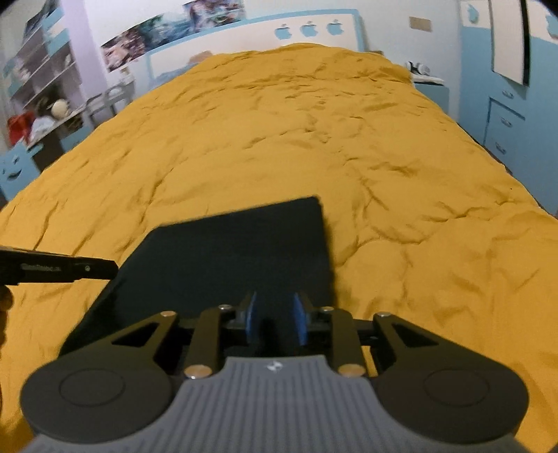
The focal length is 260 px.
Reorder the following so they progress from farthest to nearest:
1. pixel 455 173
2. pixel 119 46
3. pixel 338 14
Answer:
1. pixel 119 46
2. pixel 338 14
3. pixel 455 173

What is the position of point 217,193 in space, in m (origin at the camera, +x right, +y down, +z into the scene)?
(-0.088, -0.058, 0.381)

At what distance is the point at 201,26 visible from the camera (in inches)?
55.63

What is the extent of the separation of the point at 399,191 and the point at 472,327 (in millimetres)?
201

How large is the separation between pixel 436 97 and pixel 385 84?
2.233 ft

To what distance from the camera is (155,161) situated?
571 mm

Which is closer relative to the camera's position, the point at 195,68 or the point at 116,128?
the point at 116,128

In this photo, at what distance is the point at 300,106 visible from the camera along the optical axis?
688 mm

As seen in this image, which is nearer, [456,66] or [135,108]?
[135,108]

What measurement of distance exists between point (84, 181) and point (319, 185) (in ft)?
2.244

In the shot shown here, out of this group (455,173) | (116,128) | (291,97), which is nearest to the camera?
(455,173)

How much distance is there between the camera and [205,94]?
1103mm

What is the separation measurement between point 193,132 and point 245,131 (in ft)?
0.673

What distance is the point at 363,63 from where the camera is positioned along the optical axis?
3.251ft

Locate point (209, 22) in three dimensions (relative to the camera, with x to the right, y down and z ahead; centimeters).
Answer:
(-49.2, -153.4, 139.3)

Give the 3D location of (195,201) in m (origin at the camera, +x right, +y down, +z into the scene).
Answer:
(-0.121, -0.046, 0.378)

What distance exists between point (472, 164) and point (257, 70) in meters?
1.137

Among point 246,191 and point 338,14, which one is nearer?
point 246,191

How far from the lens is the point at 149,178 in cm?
49.5

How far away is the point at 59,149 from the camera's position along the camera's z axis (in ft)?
5.538

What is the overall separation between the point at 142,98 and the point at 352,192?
1.343 metres

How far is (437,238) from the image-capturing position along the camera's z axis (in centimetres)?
22.8

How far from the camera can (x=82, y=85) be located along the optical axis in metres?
1.459
